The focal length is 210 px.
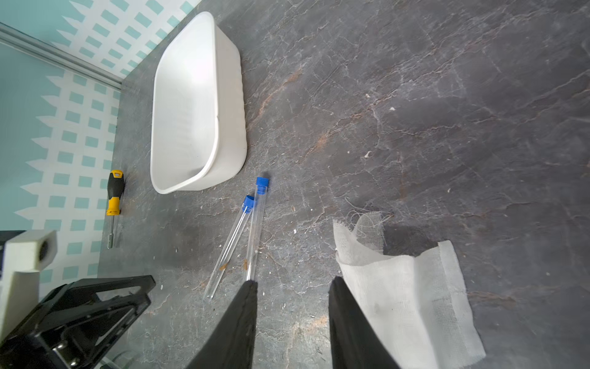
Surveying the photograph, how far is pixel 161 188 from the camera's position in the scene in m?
0.306

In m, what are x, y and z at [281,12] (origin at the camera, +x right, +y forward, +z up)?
(-0.014, 0.314, 0.236)

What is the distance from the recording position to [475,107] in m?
0.170

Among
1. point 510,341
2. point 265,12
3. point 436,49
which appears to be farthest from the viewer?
point 265,12

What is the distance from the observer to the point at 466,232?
0.531 ft

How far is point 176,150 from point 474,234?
40.7cm

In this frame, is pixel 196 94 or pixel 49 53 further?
pixel 49 53

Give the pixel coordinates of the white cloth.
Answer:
(409, 287)

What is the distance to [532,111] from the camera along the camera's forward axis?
152 mm

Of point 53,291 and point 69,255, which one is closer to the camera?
point 53,291

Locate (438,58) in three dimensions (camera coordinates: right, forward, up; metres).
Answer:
(0.137, 0.190, 0.103)

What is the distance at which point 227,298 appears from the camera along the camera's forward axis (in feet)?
0.941

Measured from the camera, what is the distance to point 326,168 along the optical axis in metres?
0.235

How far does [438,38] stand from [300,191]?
193 millimetres

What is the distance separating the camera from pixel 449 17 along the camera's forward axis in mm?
190

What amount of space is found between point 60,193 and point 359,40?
826 millimetres

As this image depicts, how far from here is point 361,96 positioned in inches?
8.85

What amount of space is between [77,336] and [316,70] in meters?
0.370
